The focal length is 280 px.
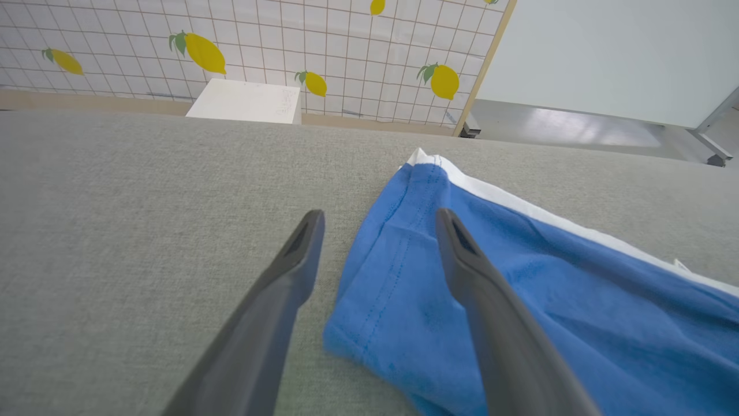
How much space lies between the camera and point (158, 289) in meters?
0.140

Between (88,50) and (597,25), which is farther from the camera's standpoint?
(597,25)

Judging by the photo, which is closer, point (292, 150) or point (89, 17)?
point (292, 150)

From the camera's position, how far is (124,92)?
2.263 feet

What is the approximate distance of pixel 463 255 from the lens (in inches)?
3.20

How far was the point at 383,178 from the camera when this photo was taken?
22.4cm

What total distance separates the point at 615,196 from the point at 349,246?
258 millimetres

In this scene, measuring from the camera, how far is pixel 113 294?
135 millimetres

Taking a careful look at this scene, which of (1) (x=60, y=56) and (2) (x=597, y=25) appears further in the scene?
(2) (x=597, y=25)

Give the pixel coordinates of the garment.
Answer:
(519, 289)

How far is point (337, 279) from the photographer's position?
0.158 m

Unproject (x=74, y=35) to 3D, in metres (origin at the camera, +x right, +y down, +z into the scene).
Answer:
(-0.641, -0.355, 0.580)

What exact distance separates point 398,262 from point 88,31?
849 millimetres

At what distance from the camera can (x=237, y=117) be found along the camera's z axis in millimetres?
600

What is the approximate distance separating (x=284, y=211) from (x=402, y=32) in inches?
23.54

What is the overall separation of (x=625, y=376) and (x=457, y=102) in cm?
74.0

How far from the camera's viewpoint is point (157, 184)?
7.36 inches

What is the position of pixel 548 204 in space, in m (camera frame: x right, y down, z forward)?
(0.151, 0.006, 0.230)
